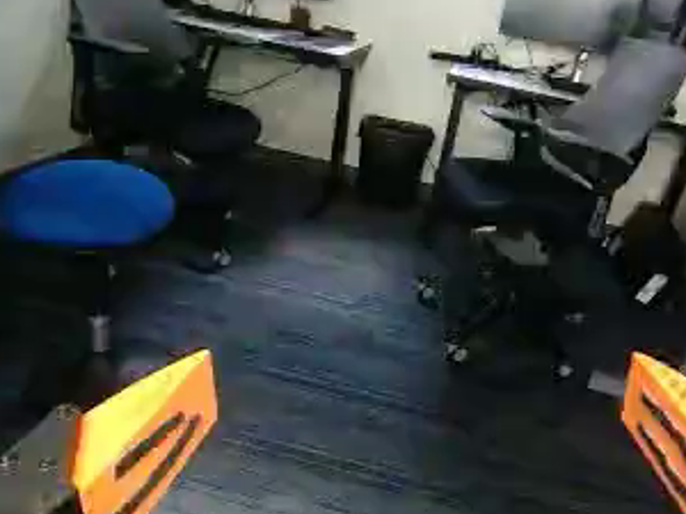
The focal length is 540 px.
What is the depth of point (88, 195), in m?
1.104
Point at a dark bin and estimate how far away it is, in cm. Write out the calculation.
Pixel: (394, 145)
Endpoints: (382, 203), (398, 122)
Apparent size = √((398 - 382)² + (203 - 122)²) = 83 px
True size ≈ 41.5 cm
Depth = focal length · true size / apparent size = 540 · 41.5 / 83 = 270.0 cm
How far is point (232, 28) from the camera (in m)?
2.389
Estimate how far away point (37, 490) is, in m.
0.115
